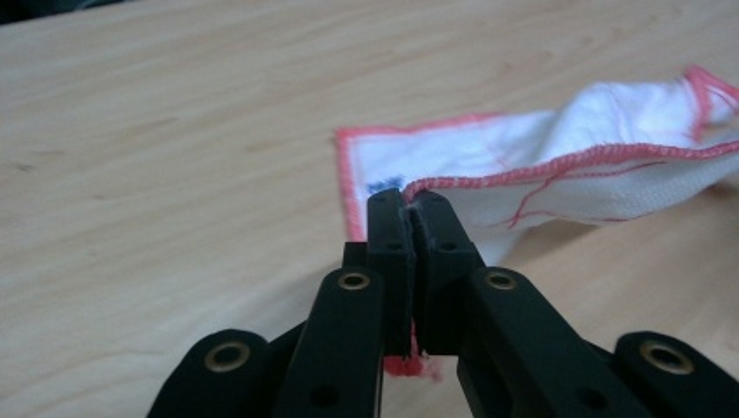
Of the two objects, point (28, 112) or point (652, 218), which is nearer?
point (652, 218)

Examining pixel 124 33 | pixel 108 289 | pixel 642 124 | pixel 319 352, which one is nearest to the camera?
pixel 319 352

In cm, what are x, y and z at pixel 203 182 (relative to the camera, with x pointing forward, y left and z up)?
(22.9, 10.1, 1.7)

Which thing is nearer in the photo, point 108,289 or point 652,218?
point 108,289

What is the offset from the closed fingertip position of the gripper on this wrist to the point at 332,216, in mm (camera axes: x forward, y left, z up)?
(101, 31, 3)

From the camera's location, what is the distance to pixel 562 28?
1.110 ft

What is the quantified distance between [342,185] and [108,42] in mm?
263

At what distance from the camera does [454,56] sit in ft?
1.017

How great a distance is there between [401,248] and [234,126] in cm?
21.4

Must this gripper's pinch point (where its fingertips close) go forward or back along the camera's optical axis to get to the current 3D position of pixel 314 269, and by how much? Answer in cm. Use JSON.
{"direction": "forward", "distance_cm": 8.1}

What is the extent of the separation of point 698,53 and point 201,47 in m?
0.418

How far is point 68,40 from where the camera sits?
1.063 feet

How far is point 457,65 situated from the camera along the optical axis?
0.303 metres

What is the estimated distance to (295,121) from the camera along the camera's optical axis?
0.262 metres

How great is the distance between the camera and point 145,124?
26.0cm

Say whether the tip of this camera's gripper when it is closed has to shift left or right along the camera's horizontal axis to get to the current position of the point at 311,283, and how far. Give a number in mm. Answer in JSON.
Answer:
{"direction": "left", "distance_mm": 39}

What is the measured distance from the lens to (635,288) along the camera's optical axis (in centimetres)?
18.9

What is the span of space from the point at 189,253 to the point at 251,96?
0.133 m

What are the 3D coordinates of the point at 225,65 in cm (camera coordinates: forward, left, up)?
(30.2, 11.6, 11.6)

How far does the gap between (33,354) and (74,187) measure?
0.101m

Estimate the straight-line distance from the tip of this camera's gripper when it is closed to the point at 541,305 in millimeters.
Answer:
53

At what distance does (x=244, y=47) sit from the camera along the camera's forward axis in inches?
12.49

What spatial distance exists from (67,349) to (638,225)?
296 mm

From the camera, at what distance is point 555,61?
30.7cm

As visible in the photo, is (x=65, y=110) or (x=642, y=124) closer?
(x=642, y=124)

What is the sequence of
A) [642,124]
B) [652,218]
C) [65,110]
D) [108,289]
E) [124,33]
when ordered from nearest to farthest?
[108,289], [652,218], [642,124], [65,110], [124,33]

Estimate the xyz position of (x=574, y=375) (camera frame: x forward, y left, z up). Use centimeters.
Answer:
(5.0, -2.7, -2.2)
